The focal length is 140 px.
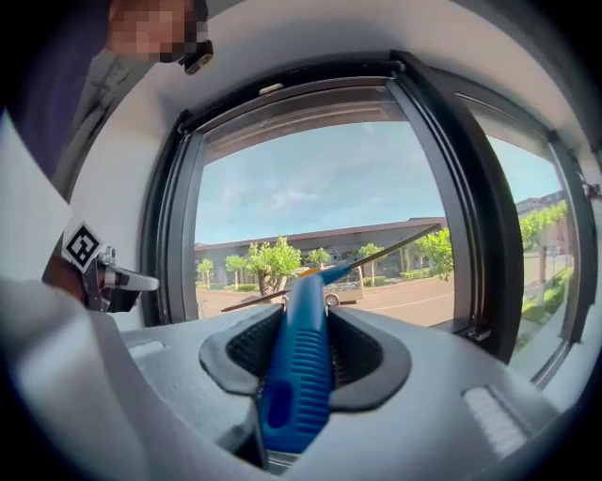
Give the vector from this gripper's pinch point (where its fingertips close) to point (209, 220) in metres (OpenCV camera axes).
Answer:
(-0.347, -0.124, 0.359)

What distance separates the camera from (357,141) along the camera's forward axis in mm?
371

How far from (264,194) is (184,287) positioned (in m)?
0.43

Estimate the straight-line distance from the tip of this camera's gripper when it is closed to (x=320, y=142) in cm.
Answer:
47.9

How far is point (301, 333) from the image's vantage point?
76 millimetres

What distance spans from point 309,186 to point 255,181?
0.20 metres

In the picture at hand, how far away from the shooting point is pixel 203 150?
47.3cm

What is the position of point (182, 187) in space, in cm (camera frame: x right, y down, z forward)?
(-43.6, -18.5, 39.5)

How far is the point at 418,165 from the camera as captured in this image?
0.31m

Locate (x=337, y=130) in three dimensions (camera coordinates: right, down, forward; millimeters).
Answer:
(104, -357, 391)

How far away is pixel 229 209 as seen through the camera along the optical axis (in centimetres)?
46.4

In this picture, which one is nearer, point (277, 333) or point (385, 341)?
point (385, 341)

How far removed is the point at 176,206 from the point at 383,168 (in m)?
0.66

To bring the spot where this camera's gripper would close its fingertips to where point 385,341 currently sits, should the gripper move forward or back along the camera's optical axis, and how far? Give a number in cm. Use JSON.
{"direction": "back", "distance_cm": 5.9}

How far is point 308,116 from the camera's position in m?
0.41

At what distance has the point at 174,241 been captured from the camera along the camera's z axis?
374 millimetres

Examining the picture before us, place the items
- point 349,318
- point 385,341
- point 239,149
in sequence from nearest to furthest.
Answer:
point 385,341 → point 349,318 → point 239,149

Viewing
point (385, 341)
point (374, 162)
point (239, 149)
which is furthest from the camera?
point (239, 149)

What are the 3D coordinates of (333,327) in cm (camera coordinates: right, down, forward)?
(1.9, 5.8, 8.4)

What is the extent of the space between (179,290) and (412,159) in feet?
2.75

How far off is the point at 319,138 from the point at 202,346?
53.2 cm

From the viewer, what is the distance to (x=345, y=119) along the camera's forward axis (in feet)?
1.25

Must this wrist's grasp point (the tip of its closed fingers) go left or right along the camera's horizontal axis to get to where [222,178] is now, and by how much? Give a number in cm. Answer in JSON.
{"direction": "left", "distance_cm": 31.7}

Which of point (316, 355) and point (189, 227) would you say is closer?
point (316, 355)

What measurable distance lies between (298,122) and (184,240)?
58.3cm

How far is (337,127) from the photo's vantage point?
0.39 metres

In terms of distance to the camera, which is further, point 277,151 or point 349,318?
point 277,151
